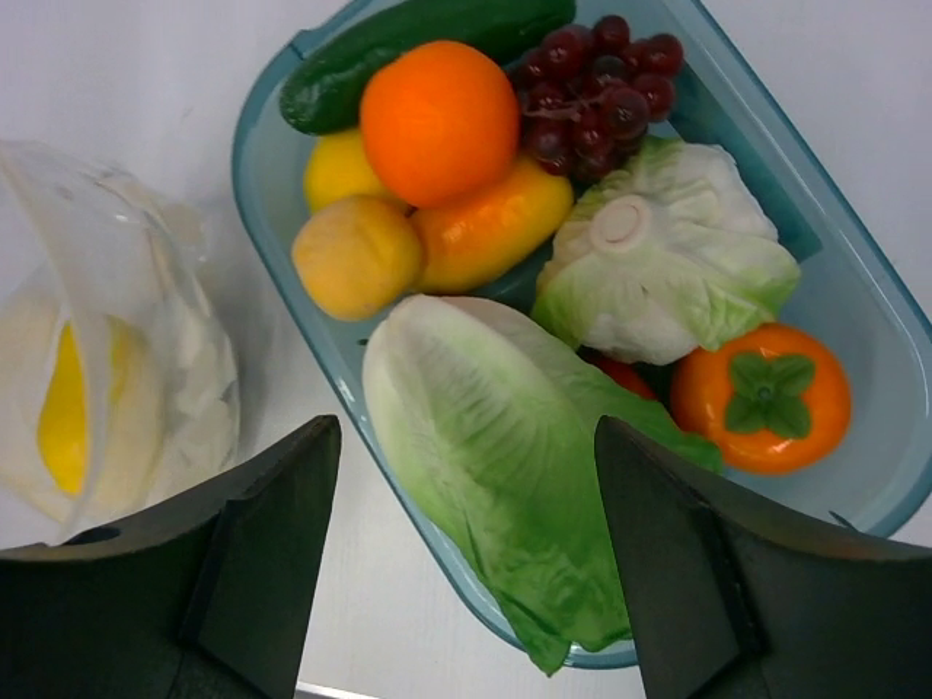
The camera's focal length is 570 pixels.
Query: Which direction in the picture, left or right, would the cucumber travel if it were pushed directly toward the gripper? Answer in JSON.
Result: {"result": "right"}
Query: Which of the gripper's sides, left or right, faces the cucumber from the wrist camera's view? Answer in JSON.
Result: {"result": "left"}
